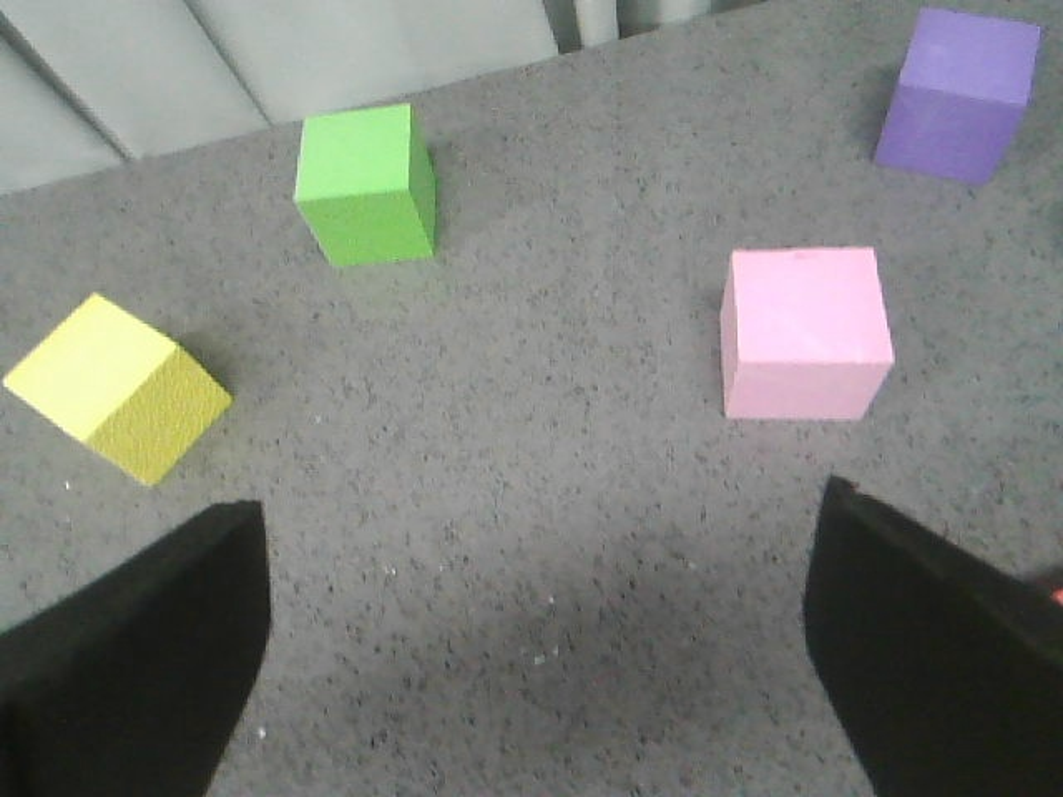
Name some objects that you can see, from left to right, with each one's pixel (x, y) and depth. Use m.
1. yellow cube: [110, 381], 0.375 m
2. green cube: [366, 181], 0.420 m
3. pink cube: [806, 332], 0.347 m
4. purple cube: [960, 98], 0.403 m

